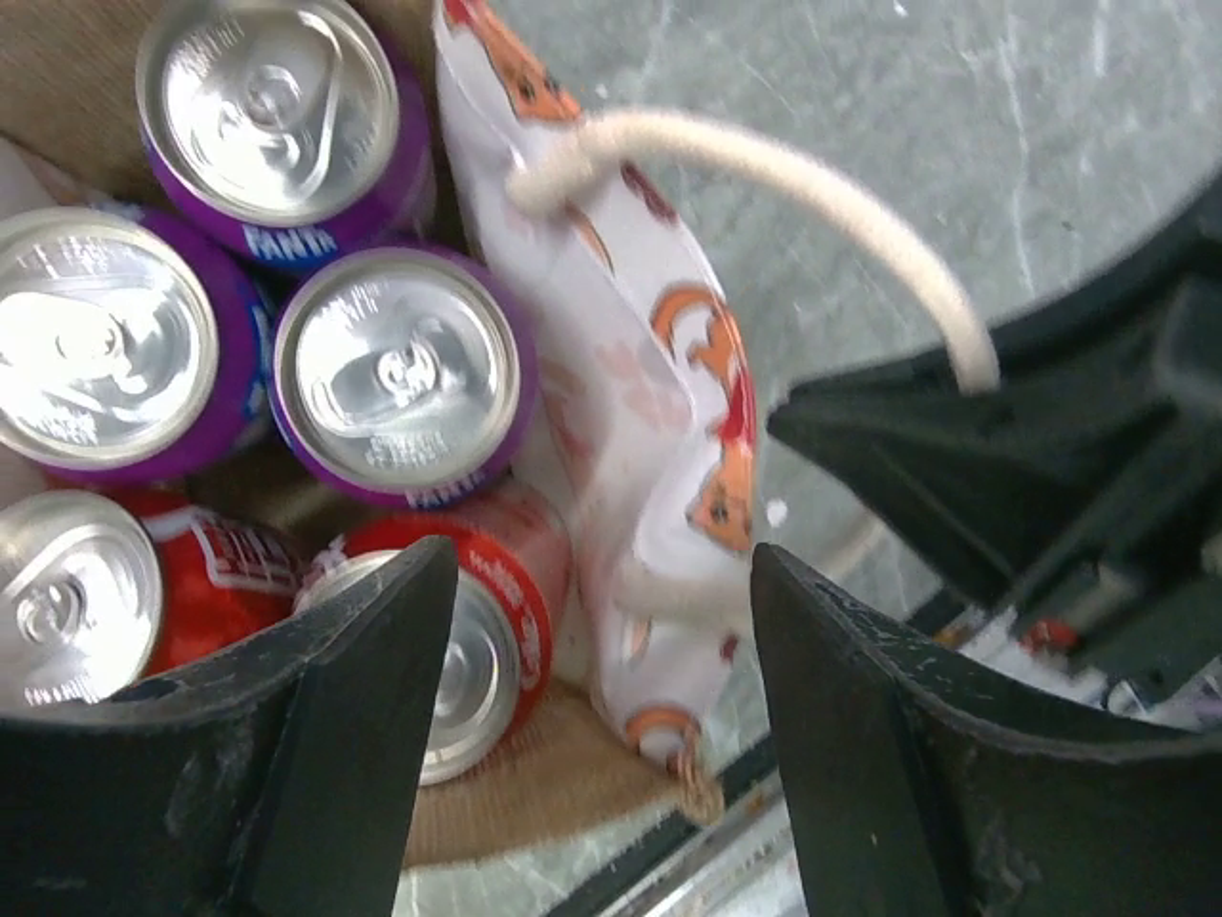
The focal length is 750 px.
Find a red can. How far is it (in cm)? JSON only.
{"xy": [506, 533], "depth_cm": 18.6}
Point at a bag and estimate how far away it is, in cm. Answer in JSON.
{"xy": [659, 520], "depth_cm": 18.1}
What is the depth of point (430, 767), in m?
0.160
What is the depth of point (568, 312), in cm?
20.4
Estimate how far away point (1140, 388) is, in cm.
11.6
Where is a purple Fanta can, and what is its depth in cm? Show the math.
Location: (281, 119)
Opposite edges: (144, 137), (428, 137)
Apparent size = 428 - 144 = 284 px
True size ≈ 5.9 cm
Distance = focal length · true size / apparent size = 750 · 5.9 / 284 = 15.6 cm
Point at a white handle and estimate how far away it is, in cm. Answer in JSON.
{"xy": [592, 151], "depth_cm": 15.1}
